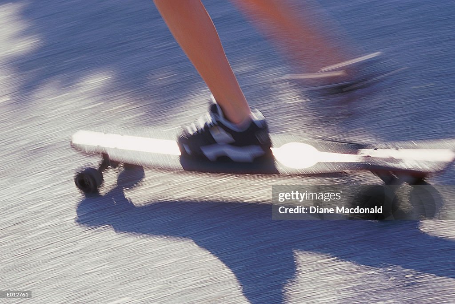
depth of point (211, 38): 6.1 ft
distance camera to point (104, 200): 6.5 ft
closest to lens, point (248, 155) or point (337, 81): point (248, 155)
the black and white sneaker at (225, 137) z-depth: 6.2 ft
depth at the skateboard truck at (93, 176): 6.5 ft
the skateboard truck at (93, 176) → the black and white sneaker at (225, 137) length: 1.1 ft
